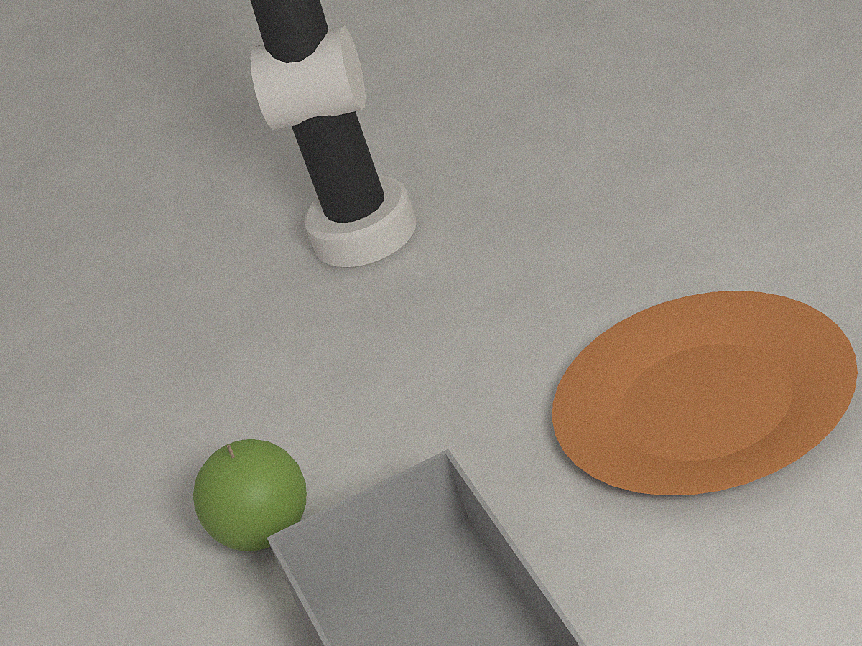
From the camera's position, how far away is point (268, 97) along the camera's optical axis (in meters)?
1.573

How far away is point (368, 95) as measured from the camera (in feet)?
6.149

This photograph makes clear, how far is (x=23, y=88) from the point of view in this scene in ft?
6.810

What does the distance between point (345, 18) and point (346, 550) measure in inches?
31.06

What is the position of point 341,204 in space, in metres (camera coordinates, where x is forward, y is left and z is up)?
(1.641, 0.072, 0.095)

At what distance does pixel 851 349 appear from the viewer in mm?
1391

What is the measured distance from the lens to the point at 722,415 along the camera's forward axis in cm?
139.3

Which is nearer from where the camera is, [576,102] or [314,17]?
[314,17]

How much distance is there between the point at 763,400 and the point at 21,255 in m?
0.736

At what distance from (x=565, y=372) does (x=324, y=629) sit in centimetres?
26.2

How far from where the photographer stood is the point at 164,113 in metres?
1.954

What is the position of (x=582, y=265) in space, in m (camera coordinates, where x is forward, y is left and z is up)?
(1.579, -0.117, 0.045)

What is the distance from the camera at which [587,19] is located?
1.874 metres

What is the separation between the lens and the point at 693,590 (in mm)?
1278

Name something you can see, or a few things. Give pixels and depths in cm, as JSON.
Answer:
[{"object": "plate", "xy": [705, 392], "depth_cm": 141.6}]

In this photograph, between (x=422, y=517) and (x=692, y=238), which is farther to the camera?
(x=692, y=238)

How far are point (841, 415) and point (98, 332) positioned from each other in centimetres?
64.7

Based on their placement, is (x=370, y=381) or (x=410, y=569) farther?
(x=370, y=381)
